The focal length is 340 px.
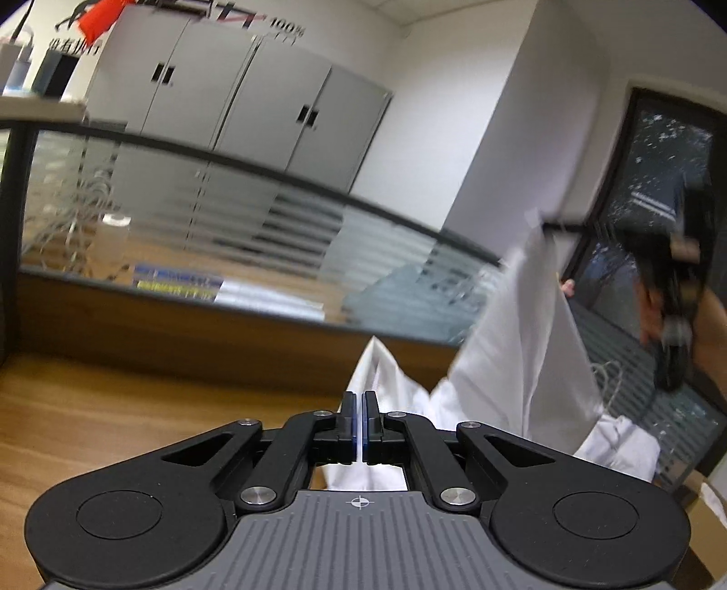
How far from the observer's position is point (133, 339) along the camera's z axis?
466 millimetres

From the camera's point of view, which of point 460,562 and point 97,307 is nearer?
point 460,562

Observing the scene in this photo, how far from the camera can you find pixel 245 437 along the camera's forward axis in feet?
0.29

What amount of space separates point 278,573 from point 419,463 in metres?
0.05

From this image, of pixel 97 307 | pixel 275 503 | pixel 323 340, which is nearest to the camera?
pixel 275 503

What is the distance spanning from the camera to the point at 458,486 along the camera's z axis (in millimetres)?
69

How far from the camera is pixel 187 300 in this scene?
18.76 inches

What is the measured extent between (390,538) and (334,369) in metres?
0.59

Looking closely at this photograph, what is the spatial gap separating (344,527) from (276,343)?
20.81 inches

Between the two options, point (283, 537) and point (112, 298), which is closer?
point (283, 537)

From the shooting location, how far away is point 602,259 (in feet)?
4.72

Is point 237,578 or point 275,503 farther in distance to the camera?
point 275,503

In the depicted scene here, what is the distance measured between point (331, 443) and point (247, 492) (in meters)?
0.04

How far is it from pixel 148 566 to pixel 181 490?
0.02m

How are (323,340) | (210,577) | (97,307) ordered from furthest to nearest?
(323,340)
(97,307)
(210,577)

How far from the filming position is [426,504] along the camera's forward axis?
0.211 feet

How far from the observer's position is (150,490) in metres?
0.06

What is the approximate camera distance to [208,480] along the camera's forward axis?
0.07 meters

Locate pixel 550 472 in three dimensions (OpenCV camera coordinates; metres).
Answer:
(0.047, 0.040, 0.070)

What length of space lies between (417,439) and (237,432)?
2.12 inches

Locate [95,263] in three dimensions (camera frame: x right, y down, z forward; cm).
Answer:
(-40.5, -7.5, 38.6)

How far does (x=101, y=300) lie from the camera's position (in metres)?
0.41

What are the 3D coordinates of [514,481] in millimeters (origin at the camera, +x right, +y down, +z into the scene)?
(36, 40, 69)
